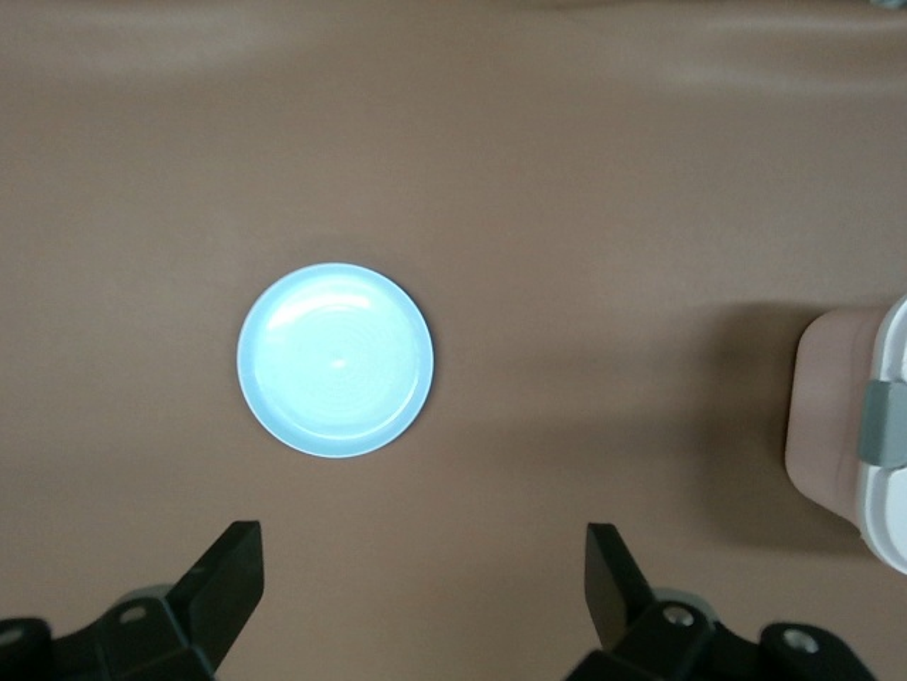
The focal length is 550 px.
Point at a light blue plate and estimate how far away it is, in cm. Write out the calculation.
Location: (335, 358)
Edges: (238, 361), (432, 361)
Span in pixels = 432 − 238 = 194 px
Actual span ≈ 18.4 cm
Depth = focal length × actual span ÷ span in pixels = 550 × 18.4 ÷ 194 = 52.2 cm
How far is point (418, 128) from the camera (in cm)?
53.6
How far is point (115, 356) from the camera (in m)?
0.53
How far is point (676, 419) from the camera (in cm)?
55.8
